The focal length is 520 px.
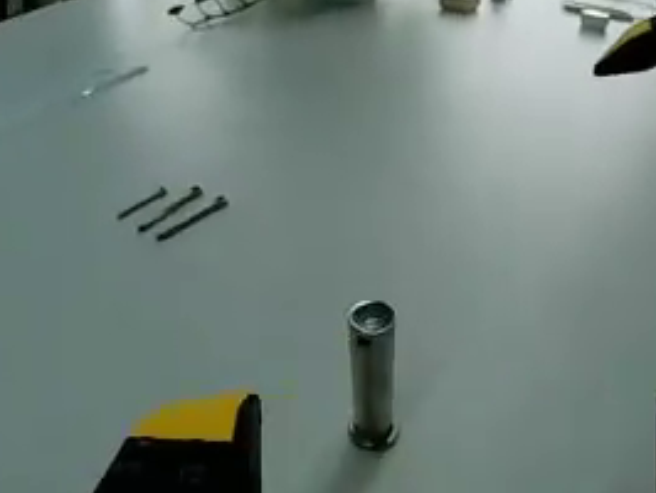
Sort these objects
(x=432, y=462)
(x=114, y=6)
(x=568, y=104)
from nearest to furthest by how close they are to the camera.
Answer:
1. (x=432, y=462)
2. (x=568, y=104)
3. (x=114, y=6)

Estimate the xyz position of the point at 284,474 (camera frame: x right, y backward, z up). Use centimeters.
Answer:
(-1.9, -17.5, -8.1)

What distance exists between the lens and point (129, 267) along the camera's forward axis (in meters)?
0.266

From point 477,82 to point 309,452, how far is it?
16.59 inches

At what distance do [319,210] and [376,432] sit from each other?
0.522 ft

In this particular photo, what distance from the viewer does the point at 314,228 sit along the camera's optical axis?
295 millimetres

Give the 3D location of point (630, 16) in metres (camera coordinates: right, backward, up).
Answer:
(0.597, -0.846, 0.461)

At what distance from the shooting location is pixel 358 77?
0.498 metres

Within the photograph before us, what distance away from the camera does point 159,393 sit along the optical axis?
20.3cm

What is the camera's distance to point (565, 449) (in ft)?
0.567

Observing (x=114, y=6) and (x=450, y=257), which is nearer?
(x=450, y=257)

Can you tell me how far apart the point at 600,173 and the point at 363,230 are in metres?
0.188

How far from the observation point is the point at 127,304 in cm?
24.3

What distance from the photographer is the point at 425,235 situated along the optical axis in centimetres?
28.7

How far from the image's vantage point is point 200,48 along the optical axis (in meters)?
0.594

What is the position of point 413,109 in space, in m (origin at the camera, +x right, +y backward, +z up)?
(0.072, -0.432, 0.117)

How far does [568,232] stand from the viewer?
284mm

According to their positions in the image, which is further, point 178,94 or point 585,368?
point 178,94

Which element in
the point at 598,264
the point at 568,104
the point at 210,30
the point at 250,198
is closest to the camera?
the point at 598,264

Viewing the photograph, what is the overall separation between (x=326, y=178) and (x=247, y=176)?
0.053m

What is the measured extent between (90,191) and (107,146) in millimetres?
67

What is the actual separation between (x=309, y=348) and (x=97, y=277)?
0.404 feet

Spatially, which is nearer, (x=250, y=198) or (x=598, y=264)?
(x=598, y=264)
